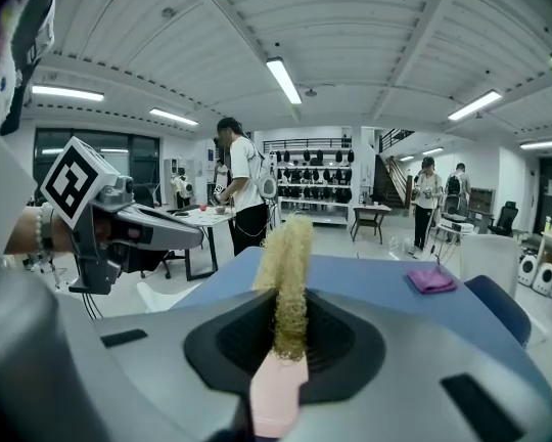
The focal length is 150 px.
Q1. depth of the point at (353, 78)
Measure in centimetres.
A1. 165.8 cm

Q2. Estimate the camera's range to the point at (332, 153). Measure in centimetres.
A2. 304.3 cm

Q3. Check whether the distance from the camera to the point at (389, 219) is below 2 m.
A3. no

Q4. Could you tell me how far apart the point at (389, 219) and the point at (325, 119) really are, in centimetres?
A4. 300.7 cm

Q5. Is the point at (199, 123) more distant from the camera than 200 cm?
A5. yes

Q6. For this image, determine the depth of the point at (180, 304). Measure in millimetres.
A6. 312 mm

